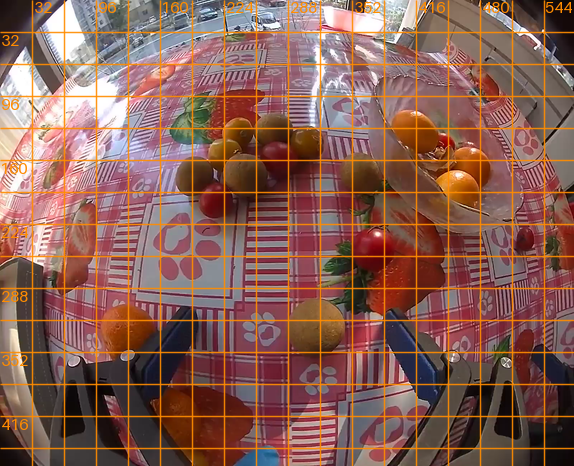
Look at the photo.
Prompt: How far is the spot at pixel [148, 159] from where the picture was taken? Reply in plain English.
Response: Roughly 148 mm from the viewpoint.

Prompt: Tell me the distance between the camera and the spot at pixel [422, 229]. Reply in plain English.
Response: It's roughly 127 mm from the lens.

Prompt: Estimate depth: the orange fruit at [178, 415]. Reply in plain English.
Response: About 71 mm.

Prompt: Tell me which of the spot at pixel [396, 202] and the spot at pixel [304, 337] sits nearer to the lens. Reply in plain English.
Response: The spot at pixel [304, 337], by the look of it.

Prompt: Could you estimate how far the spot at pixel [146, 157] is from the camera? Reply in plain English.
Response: 149 mm or so.

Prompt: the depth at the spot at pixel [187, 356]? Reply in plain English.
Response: Around 104 mm.

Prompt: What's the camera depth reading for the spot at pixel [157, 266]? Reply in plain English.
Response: Roughly 120 mm.

